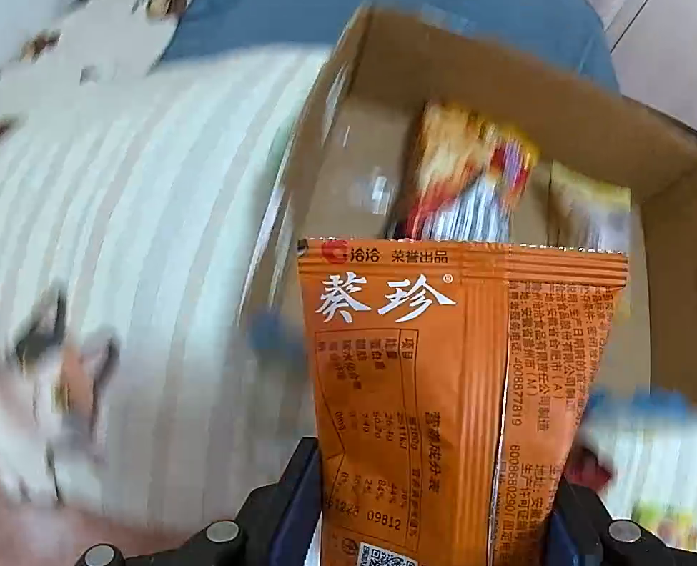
- Check which of pixel 50,398 and pixel 491,443 is farther from the camera. Use a full sentence.
- Of pixel 50,398 and pixel 491,443, the one sitting further away is pixel 50,398.
- Give me the depth of pixel 448,54. Use a full sentence.
- The estimated depth of pixel 448,54 from the camera is 0.285 m.
- Pixel 216,326 — depth? Use a full sentence.
- Pixel 216,326 is at a depth of 0.280 m.
- Pixel 216,326 and pixel 621,186: distance? Use a full sentence.
- The vector from pixel 216,326 to pixel 621,186 has a length of 0.365 m.
- Looking at this photo, what's the depth of pixel 621,186? Use a full sentence.
- The photo places pixel 621,186 at a depth of 0.347 m.
